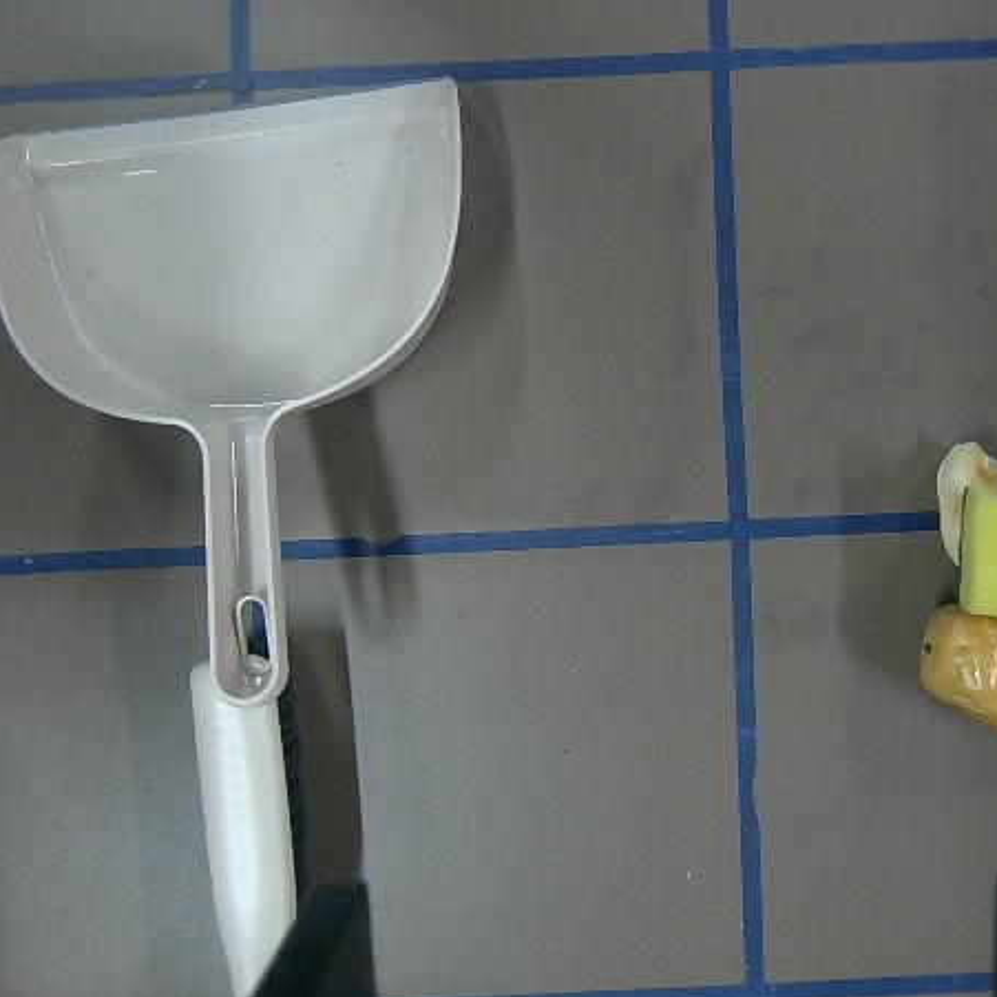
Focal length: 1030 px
> Give me the fingertip distance to the handle at (237, 739). Give it in m.
0.35 meters
